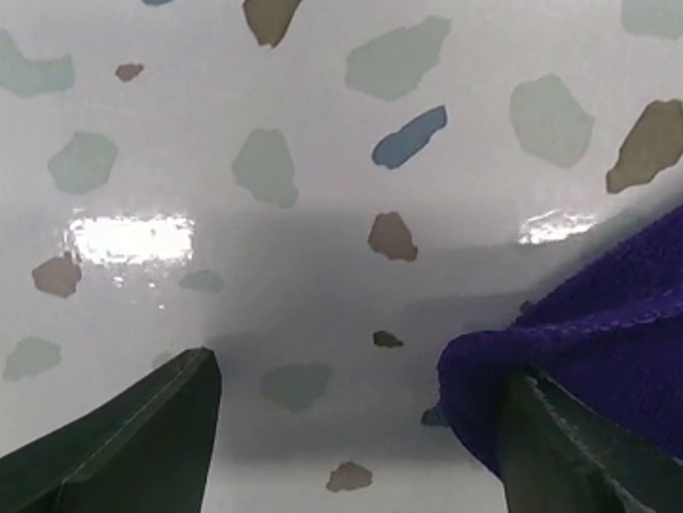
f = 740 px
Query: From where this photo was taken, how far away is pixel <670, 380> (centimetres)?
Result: 14.8
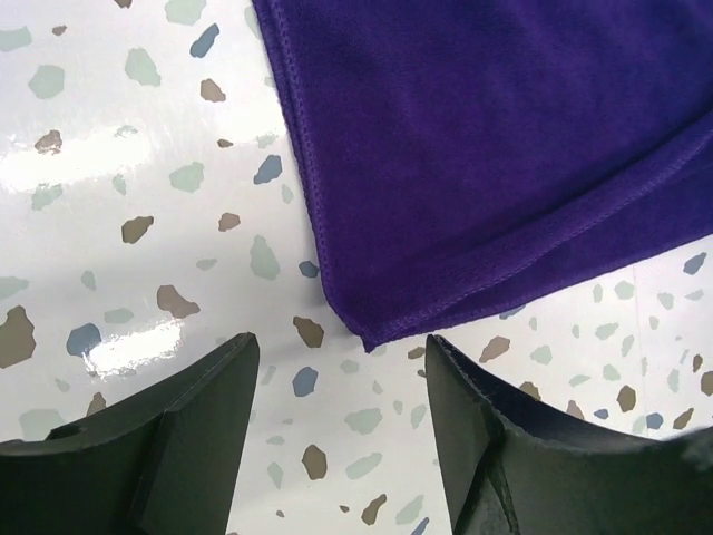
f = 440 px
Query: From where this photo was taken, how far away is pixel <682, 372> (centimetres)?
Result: 28.8
